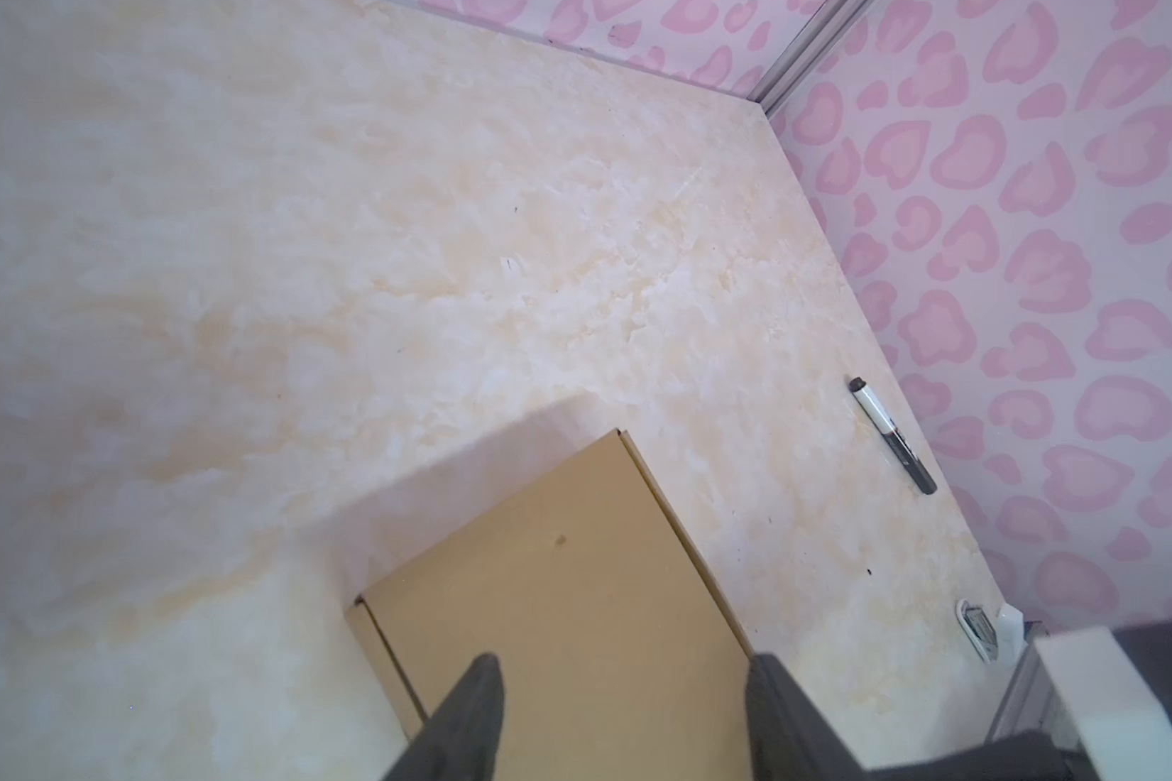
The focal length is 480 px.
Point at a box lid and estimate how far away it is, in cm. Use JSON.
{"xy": [549, 574], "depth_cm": 22.1}
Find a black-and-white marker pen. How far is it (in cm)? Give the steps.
Location: (891, 433)
Edges: (853, 379), (932, 493)
Size in the image = √((932 - 853)² + (493 - 379)²) = 139 px
Actual size ≈ 14.8 cm
Distance from the camera = focal length × actual size / size in the image = 480 × 14.8 / 139 = 51.1 cm
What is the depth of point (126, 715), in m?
0.173
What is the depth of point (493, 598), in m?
0.204
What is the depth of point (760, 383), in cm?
44.0
